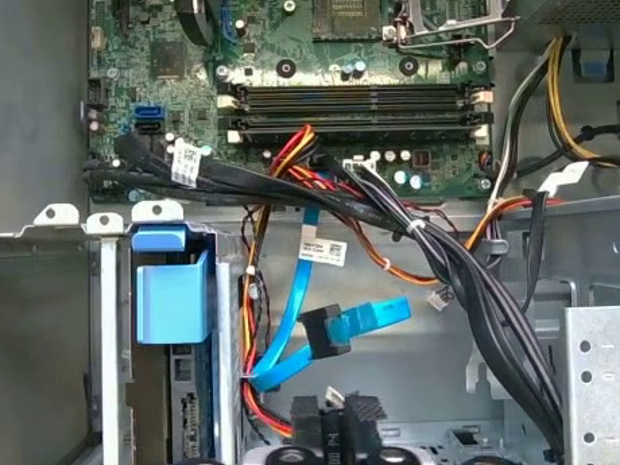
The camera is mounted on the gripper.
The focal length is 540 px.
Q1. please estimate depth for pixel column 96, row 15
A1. 12.5 in.

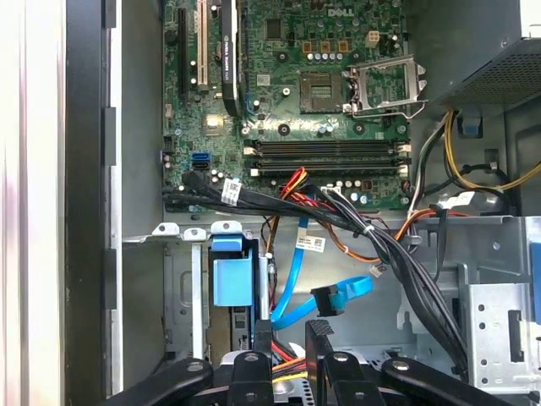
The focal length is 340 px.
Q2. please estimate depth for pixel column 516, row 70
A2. 9.5 in.

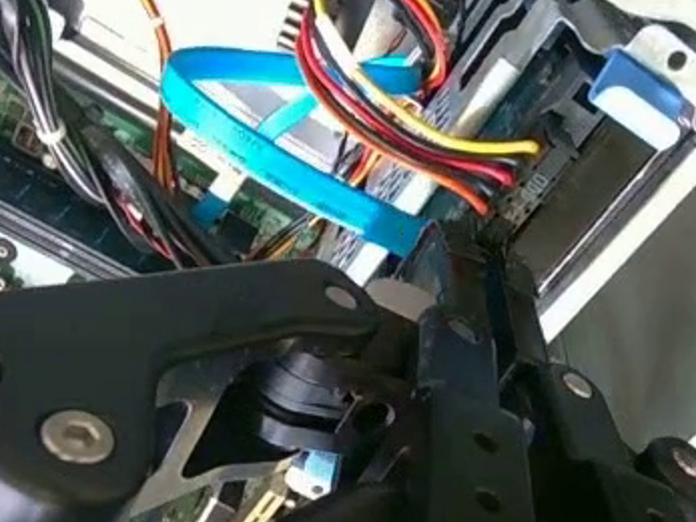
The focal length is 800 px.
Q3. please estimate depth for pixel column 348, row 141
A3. 10.5 in.

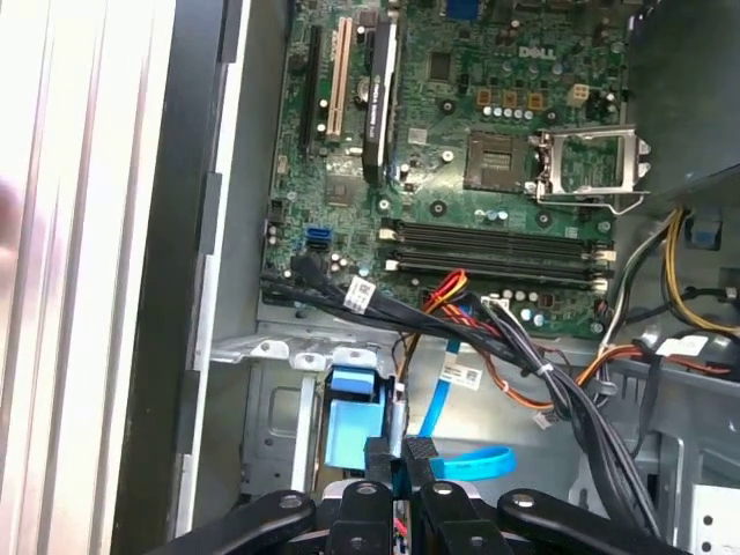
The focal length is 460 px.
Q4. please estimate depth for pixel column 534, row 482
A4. 13.1 in.

